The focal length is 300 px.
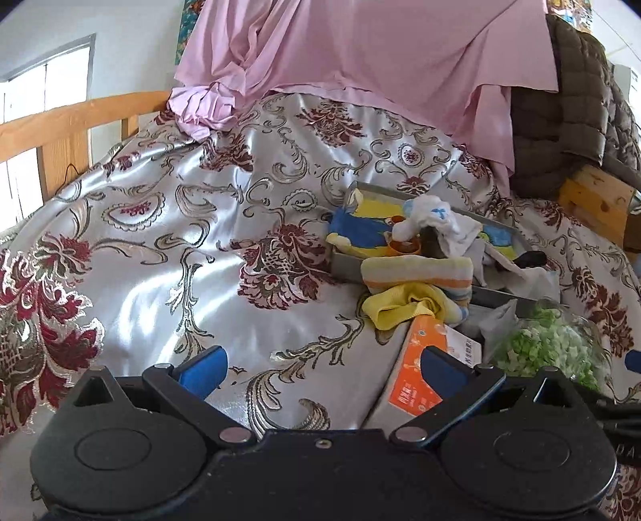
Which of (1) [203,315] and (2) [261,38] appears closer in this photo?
(1) [203,315]

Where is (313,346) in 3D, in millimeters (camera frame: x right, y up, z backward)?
(-9, -61, -257)

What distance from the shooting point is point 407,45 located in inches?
30.62

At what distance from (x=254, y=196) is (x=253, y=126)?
0.206m

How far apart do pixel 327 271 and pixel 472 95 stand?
76.8cm

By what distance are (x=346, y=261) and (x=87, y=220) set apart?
286mm

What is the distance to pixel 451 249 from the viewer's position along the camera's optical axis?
338mm

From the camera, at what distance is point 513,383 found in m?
0.080

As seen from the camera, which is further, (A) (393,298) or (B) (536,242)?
(B) (536,242)

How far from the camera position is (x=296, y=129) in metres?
0.592

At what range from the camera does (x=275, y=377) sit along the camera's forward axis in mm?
215

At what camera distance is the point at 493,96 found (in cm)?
62.9

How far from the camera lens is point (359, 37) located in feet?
2.513

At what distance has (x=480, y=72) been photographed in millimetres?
651

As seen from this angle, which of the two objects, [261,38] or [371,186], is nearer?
[371,186]

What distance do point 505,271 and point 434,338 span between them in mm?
206

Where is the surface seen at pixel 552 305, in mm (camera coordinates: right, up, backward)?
(279, -35, -287)

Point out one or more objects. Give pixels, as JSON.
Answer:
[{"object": "orange box", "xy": [421, 381]}]
